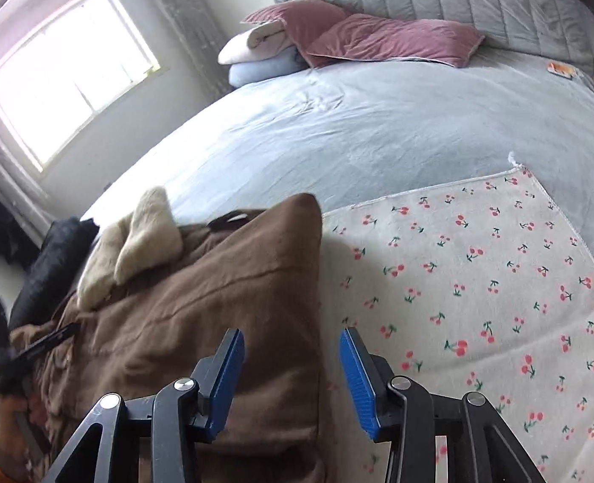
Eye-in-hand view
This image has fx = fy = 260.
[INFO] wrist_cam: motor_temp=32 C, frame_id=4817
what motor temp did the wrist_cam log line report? The log line reported a motor temp of 32 C.
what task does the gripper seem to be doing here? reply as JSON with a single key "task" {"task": "handling or tidying clothes and fabric on a bed"}
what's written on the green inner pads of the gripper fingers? The finger pads are blue, not green, and no writing is visible on them.
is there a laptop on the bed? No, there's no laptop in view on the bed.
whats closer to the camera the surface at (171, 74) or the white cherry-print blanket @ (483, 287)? the white cherry-print blanket @ (483, 287)
